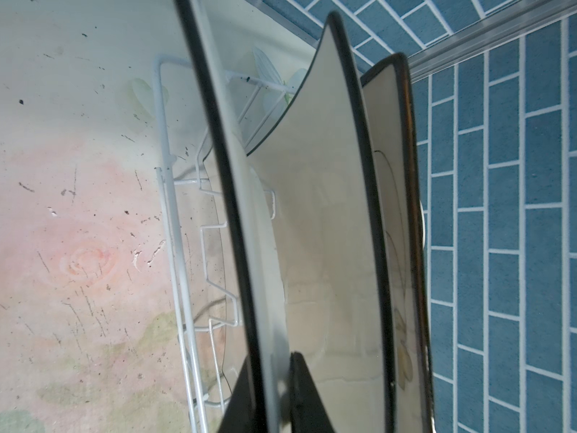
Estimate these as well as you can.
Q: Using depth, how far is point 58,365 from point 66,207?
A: 12.3 cm
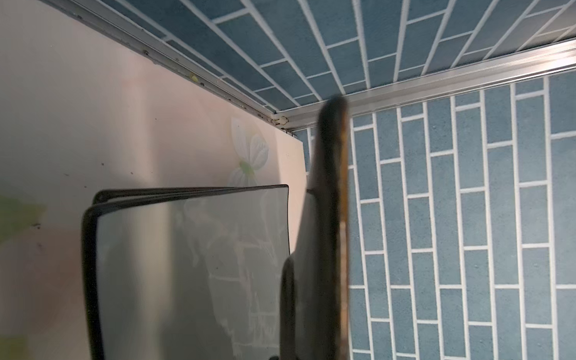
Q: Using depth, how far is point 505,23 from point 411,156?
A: 19.6 cm
